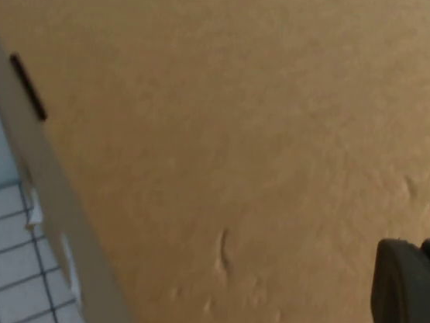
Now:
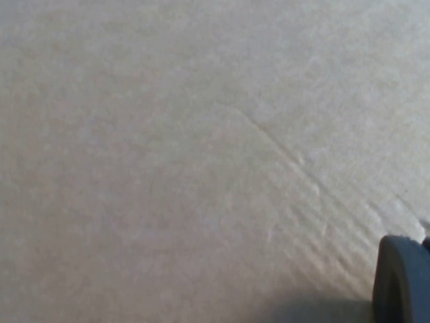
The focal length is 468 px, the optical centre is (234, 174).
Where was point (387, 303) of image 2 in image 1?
on the gripper
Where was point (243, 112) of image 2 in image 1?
[294, 117]
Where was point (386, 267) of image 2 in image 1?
on the gripper
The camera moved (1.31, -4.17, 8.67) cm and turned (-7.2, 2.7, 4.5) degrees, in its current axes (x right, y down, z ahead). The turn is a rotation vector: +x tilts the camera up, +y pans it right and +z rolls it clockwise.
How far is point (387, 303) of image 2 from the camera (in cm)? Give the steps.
Match in image 1: it moves with the camera, so can't triangulate
Depth by eye: about 10.5 cm
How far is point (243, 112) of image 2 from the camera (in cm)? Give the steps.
Match in image 1: (294, 117)
Lens distortion: small
With the camera's turn undone = (294, 117) rotated by (7.2, -2.7, -4.5) degrees = (266, 53)
Parallax in y = 53 - 112 = -59 px
Pixels from centre = 53 - 174 = -121 px
Depth = (focal length * move down - pixels from centre * move ahead) / parallax = (468 * (-4.17) - (-121) * 8.67) / (-59) = (-1951.56 - (-1049.07)) / (-59) = -902.49 / (-59) = 15.3 cm
